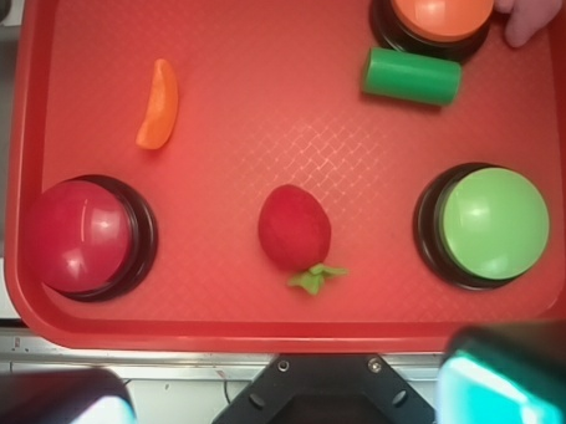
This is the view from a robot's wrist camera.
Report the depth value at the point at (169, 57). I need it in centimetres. 29.9
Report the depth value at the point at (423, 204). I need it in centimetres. 27.2
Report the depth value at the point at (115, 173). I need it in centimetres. 28.9
